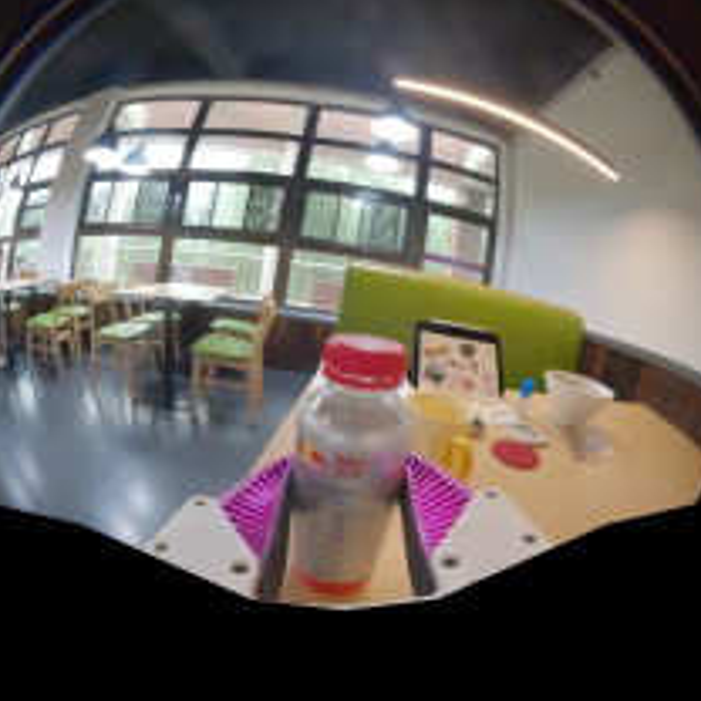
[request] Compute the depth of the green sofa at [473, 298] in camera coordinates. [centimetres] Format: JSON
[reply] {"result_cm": 126.3}
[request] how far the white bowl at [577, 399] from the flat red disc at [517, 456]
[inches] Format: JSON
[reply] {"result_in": 9.0}
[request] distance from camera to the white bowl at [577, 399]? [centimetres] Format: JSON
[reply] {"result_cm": 45.6}
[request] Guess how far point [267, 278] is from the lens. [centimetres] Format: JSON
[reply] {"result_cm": 291.2}
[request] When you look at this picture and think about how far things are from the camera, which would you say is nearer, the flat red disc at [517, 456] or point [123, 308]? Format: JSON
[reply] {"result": "flat red disc at [517, 456]"}
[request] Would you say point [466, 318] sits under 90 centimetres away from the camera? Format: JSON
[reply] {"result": false}
